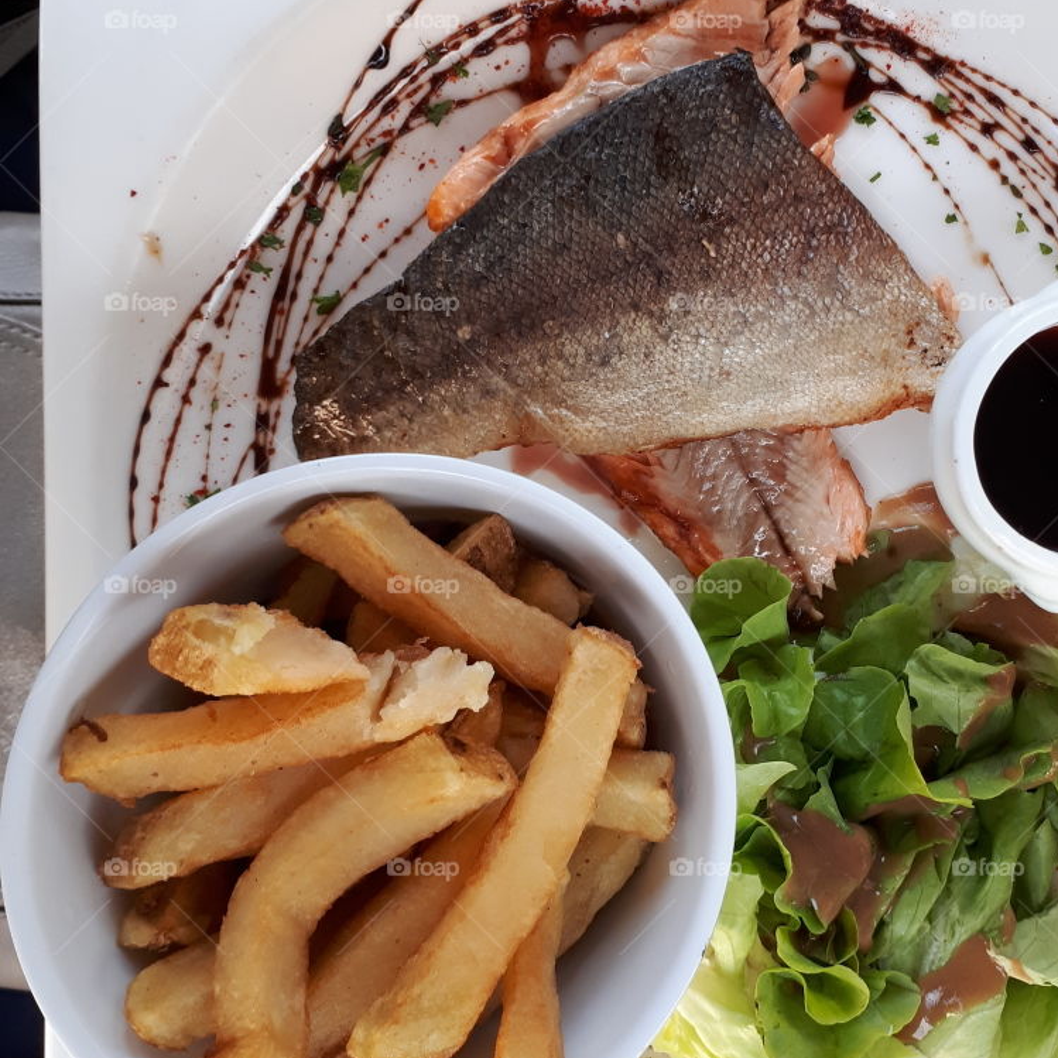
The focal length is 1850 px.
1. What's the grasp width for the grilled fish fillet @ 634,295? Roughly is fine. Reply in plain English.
Around 0.08 meters, I'd say.
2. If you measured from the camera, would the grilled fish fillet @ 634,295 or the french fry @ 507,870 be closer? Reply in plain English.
The closer one is the french fry.
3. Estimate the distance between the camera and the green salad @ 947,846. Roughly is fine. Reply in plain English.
Estimated at 0.45 meters.
